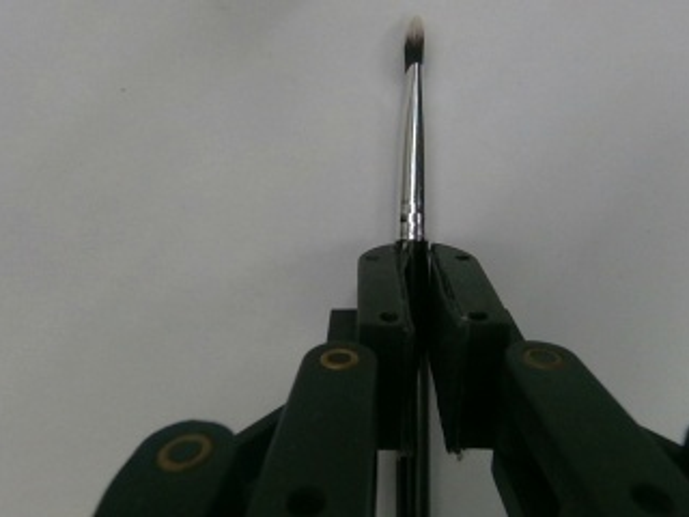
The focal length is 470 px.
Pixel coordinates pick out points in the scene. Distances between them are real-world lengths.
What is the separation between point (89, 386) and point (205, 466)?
73mm

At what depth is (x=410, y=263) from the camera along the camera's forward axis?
0.10m

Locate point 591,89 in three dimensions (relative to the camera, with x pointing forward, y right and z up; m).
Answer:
(0.111, 0.060, 0.041)

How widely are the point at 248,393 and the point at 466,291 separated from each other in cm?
5.9

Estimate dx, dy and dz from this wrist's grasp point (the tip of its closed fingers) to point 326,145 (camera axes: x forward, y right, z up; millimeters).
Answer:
(1, -19, 35)

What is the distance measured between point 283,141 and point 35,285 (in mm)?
69

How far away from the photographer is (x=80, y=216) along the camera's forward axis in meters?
0.12

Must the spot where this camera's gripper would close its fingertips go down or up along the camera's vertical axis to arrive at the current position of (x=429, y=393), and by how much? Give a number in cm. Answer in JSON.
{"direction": "down", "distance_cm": 1.9}

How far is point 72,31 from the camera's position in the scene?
120mm

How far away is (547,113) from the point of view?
0.11 metres

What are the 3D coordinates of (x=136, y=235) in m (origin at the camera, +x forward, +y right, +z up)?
(0.115, -0.050, 0.005)

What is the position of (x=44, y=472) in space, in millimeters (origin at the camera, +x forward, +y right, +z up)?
(111, -70, -50)

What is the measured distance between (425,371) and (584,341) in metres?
0.04

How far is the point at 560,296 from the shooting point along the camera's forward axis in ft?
0.35

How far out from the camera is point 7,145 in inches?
4.68

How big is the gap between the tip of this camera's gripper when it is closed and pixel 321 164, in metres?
0.04

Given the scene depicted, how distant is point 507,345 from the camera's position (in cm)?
7.1

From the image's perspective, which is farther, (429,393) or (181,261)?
(181,261)

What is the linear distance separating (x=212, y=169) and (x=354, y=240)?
0.04 meters

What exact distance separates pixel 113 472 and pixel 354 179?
0.09 meters

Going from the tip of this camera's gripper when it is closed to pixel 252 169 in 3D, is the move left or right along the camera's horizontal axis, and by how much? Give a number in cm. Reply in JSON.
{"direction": "left", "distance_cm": 3.7}

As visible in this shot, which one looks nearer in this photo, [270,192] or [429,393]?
[429,393]

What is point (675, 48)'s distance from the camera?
111mm

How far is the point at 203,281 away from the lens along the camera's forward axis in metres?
0.11
